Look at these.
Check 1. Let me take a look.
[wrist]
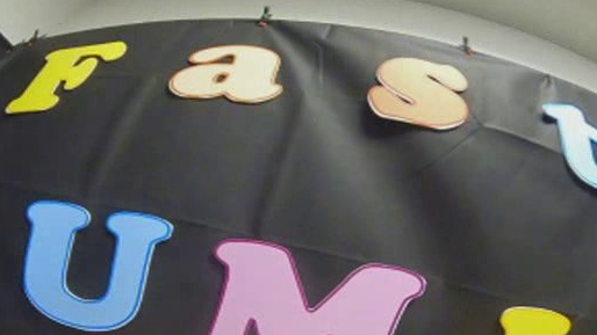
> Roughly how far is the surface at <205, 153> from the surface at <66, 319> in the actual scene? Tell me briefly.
About 45.9 centimetres apart.
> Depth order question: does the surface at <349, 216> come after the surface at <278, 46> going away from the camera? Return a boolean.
false
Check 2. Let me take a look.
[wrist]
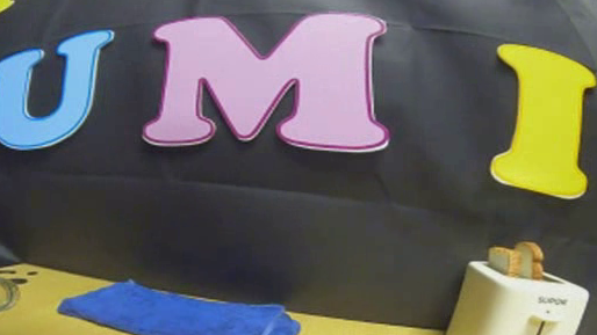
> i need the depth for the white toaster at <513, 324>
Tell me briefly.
Roughly 28.8 centimetres from the viewpoint.
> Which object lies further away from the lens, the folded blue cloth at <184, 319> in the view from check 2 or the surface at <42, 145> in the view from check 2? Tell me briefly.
The surface at <42, 145> in the view from check 2 is deeper.
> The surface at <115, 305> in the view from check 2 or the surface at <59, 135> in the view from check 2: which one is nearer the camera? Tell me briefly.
Closer: the surface at <115, 305> in the view from check 2
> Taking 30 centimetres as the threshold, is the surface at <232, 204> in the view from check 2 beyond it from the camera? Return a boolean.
true
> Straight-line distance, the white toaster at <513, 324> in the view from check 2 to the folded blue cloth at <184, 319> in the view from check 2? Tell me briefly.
Just about 43.2 centimetres.
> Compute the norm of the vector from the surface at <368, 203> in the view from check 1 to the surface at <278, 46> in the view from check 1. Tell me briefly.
Around 42.8 centimetres.
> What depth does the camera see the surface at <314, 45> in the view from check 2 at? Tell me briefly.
About 49.9 centimetres from the camera.
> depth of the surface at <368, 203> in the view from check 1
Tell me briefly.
Close to 59.1 centimetres.
